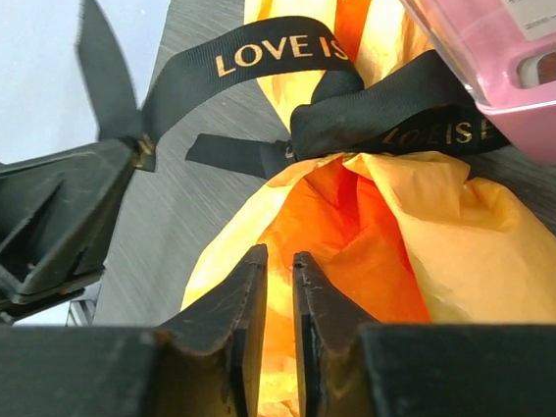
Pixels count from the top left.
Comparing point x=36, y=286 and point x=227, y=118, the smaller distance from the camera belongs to point x=36, y=286.
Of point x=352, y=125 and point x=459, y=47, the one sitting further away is point x=352, y=125.
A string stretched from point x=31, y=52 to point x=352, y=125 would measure 0.422 metres.
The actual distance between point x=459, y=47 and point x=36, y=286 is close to 0.195 metres.
